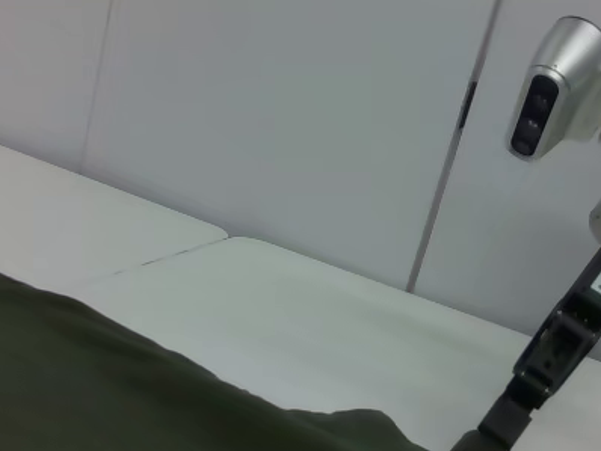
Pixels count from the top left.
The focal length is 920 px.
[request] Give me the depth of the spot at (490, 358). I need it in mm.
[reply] 707
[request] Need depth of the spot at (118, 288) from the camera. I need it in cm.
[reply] 64.2
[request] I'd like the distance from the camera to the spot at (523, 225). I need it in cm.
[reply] 77.4
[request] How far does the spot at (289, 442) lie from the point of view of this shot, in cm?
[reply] 46.9
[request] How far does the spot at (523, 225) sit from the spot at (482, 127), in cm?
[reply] 8.8
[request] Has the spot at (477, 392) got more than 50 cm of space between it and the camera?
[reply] yes
